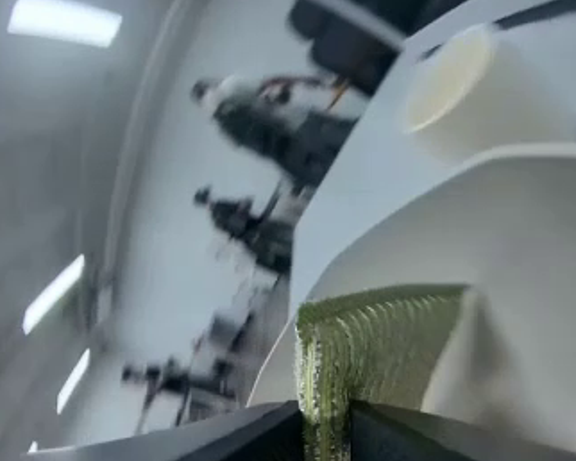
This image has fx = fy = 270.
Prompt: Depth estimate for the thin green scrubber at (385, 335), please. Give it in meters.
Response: Close to 0.11 meters.

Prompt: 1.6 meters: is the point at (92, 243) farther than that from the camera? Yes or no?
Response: yes

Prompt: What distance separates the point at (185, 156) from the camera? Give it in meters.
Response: That's 3.65 meters.

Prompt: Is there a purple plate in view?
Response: No, there isn't.

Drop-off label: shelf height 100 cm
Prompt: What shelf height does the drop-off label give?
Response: 100 cm

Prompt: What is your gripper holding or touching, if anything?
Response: My gripper is holding a green scrubbing pad.

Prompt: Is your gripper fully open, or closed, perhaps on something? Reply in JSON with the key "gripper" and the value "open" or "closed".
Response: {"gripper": "closed"}

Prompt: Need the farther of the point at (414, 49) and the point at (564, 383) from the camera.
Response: I'd go with the point at (414, 49).

